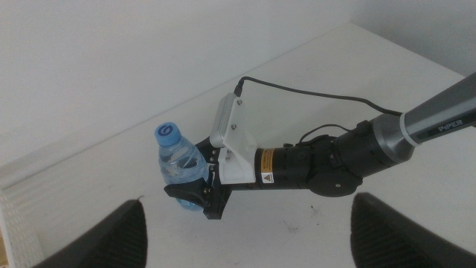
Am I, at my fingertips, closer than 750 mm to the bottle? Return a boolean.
true

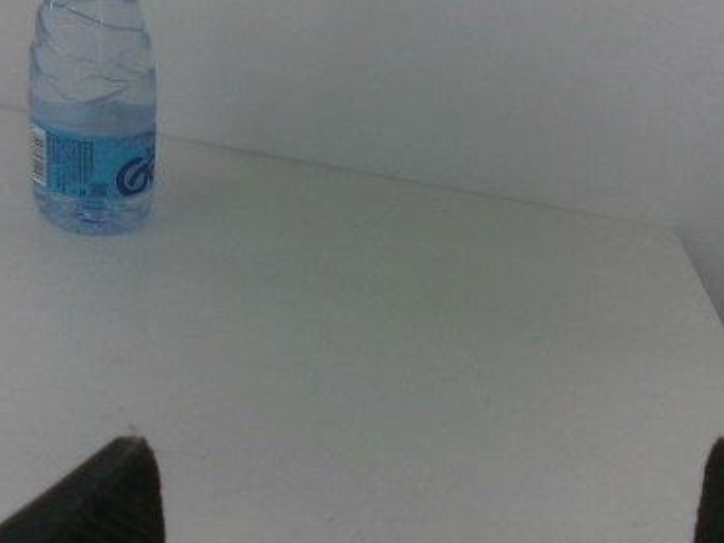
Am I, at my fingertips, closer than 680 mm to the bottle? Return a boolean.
true

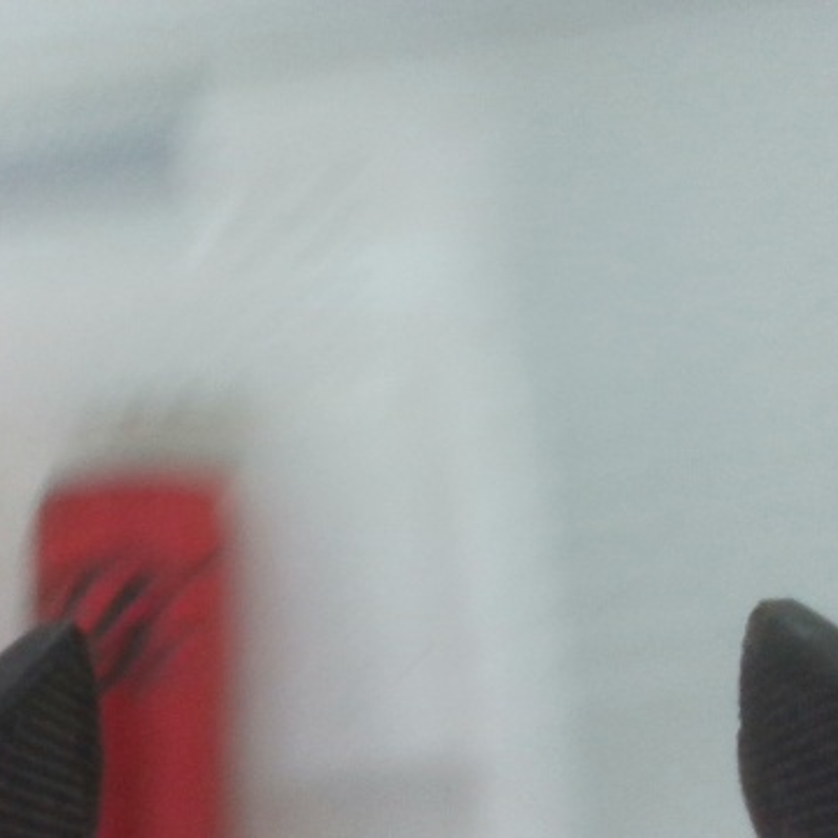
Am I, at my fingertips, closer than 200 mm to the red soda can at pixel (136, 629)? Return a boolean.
true

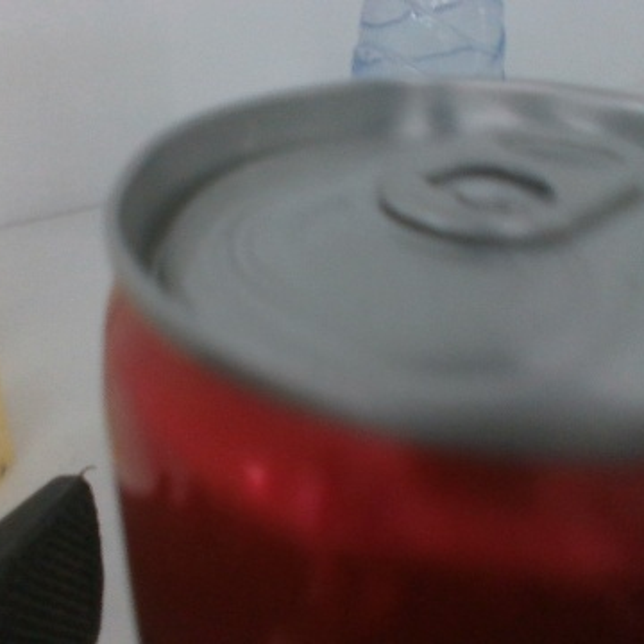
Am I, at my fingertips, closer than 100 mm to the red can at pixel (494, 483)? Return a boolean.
false

